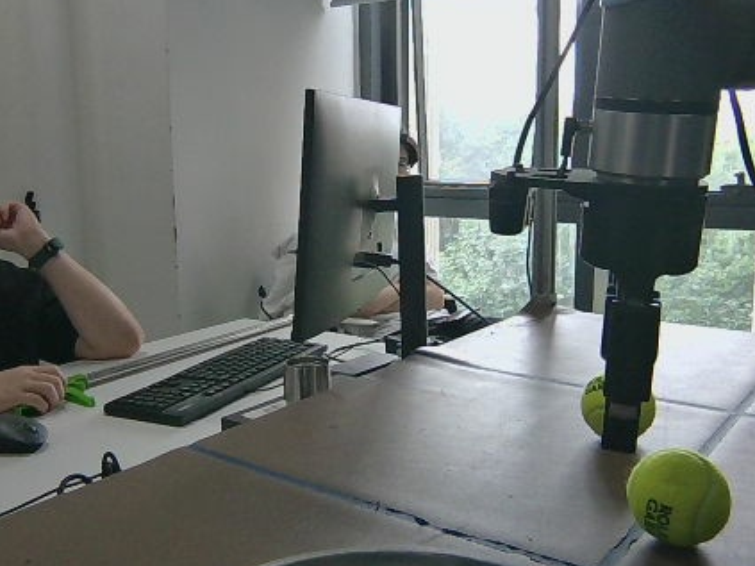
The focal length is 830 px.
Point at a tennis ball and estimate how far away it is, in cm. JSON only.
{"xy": [675, 490], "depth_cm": 56.4}
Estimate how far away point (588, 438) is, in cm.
79.5
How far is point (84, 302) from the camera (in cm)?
146.5
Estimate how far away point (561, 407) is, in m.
0.89
